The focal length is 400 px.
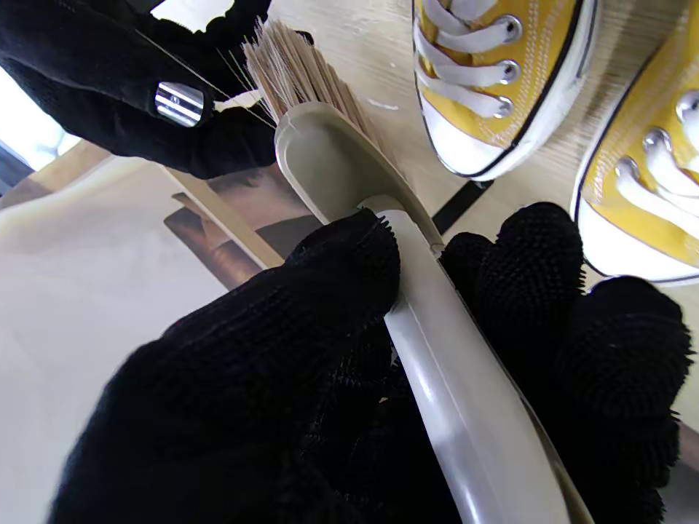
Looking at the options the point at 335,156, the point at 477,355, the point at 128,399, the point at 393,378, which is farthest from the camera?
the point at 335,156

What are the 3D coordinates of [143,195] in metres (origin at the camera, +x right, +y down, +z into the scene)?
(-0.343, -0.111, 0.698)

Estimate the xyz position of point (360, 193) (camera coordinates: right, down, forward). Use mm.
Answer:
(4, -24, 145)

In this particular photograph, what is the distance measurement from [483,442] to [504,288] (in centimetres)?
3.4

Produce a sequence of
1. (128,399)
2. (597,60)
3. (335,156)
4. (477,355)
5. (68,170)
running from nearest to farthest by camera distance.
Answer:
1. (128,399)
2. (477,355)
3. (335,156)
4. (597,60)
5. (68,170)

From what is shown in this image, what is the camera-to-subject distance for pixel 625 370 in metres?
0.069

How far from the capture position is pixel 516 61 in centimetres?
15.2

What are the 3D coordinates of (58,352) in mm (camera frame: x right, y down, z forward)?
(-414, 130, 589)

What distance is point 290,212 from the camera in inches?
26.02

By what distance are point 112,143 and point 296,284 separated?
0.561 ft

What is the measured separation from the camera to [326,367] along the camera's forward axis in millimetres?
71

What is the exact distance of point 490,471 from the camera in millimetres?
66

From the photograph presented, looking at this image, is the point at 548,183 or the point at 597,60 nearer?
the point at 597,60

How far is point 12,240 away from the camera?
672 millimetres

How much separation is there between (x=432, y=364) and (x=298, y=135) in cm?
9.1

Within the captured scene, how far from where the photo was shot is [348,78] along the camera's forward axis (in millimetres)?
359

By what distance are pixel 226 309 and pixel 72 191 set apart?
829mm

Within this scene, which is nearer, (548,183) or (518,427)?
(518,427)

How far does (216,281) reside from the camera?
1.902 ft

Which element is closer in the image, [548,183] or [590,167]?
[590,167]

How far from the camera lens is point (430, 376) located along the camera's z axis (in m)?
0.080

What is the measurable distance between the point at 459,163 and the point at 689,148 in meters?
0.119

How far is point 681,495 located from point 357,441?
0.371 m
